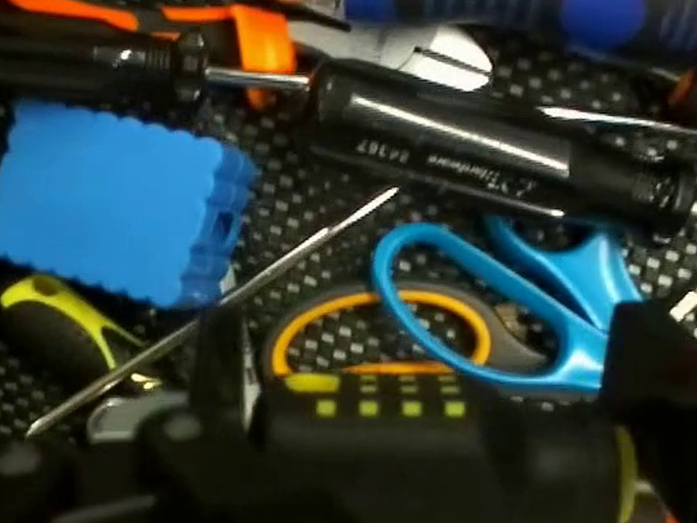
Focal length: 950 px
sensor-to-blue block at pixel (x=111, y=199) distance	278 millimeters.
the surface at (x=198, y=289) vs the surface at (x=266, y=506) depth delta	191 millimeters.
the surface at (x=590, y=211) camera depth	273 millimeters.
d(the blue block at pixel (x=111, y=199), the surface at (x=123, y=154))	14 millimeters.
